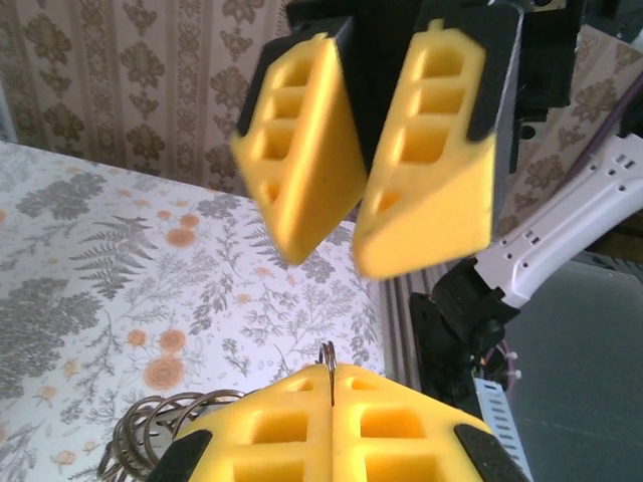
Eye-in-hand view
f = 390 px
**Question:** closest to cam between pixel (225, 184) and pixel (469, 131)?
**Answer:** pixel (469, 131)

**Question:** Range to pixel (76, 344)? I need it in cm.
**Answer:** 41.7

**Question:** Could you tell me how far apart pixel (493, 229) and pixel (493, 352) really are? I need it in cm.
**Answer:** 50.9

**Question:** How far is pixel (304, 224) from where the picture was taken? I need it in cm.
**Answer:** 10.6

